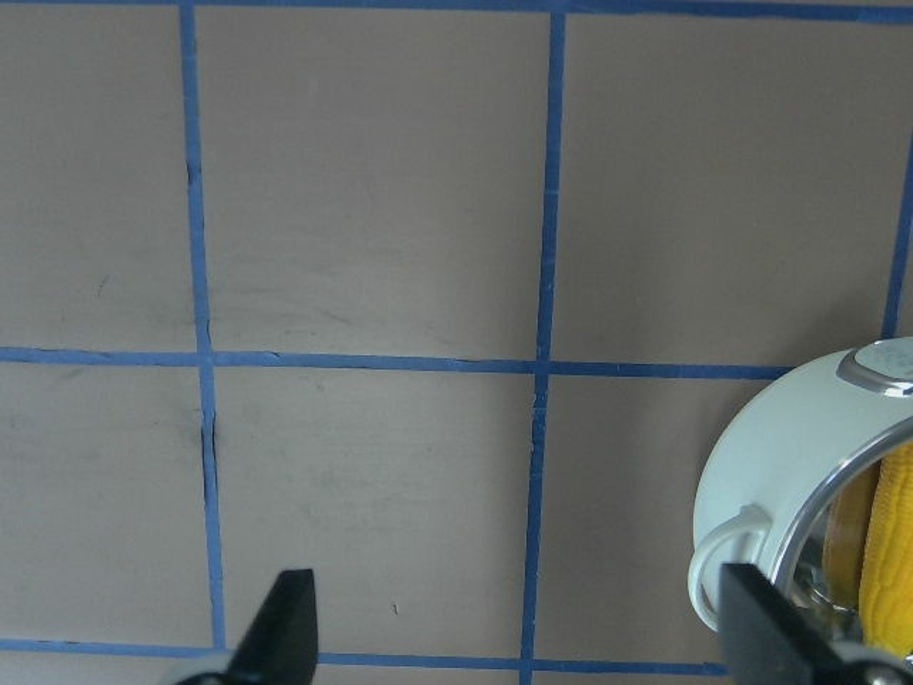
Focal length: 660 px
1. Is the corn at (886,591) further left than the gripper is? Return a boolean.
false
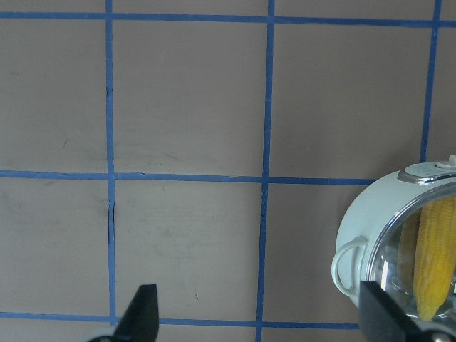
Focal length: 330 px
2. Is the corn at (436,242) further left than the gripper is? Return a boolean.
false
